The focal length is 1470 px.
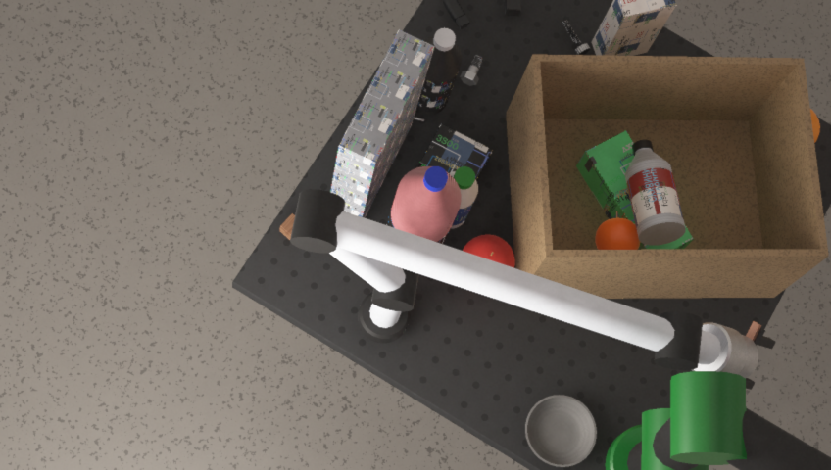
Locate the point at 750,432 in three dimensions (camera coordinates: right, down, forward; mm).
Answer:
(399, 235, 1750)

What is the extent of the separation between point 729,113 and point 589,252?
0.44 meters

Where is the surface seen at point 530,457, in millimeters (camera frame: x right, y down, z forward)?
(167, 323, 2130)

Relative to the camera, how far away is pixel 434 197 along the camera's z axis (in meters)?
1.93

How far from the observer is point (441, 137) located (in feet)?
7.33

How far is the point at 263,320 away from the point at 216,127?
1.365 ft

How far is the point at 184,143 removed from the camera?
2972 millimetres

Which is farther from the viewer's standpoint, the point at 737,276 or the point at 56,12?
the point at 56,12

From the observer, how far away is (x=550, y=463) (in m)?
2.11

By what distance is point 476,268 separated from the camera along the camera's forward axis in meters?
1.82

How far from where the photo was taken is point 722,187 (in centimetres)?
229.1

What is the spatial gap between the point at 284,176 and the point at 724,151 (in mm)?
1003

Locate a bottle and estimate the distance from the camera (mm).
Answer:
(440, 72), 2130 mm

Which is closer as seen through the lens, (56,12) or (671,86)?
(671,86)

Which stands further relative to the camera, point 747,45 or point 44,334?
point 747,45

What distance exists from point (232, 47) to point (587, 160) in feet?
3.55

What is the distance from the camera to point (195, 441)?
2.79m

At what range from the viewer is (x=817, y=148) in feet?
7.66
